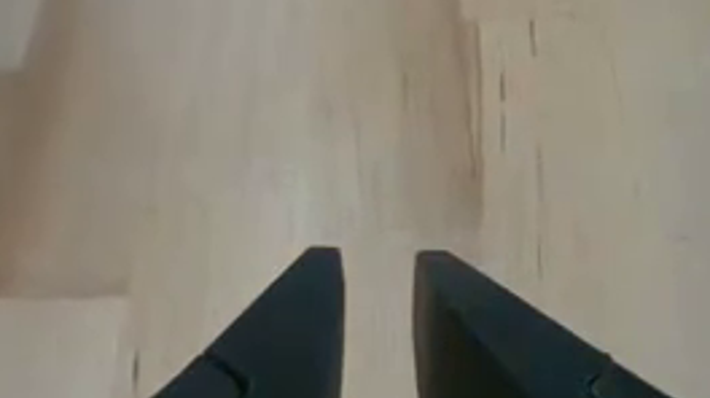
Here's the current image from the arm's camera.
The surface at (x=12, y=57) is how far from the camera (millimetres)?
270

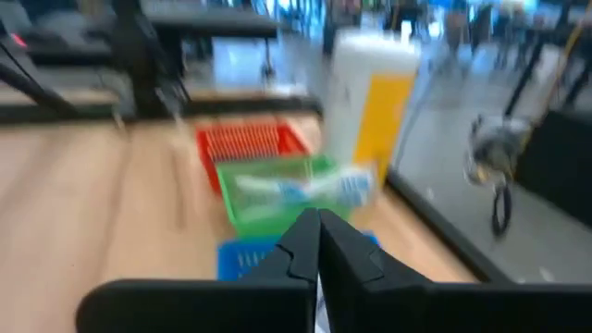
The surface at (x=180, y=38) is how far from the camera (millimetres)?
856

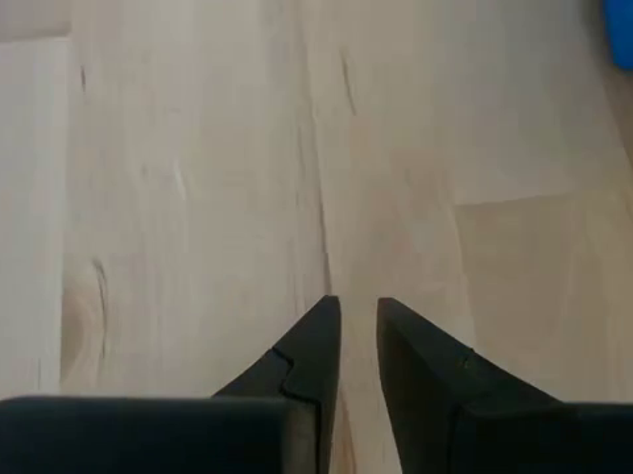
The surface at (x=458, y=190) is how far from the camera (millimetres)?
151

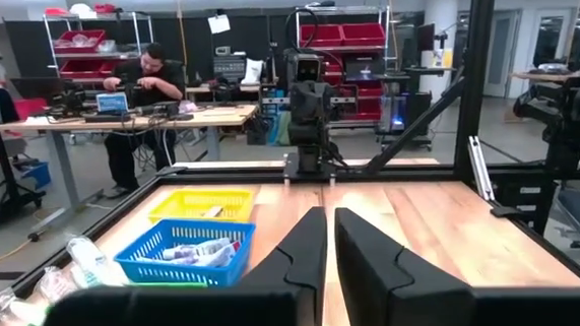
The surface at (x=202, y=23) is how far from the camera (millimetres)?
4426

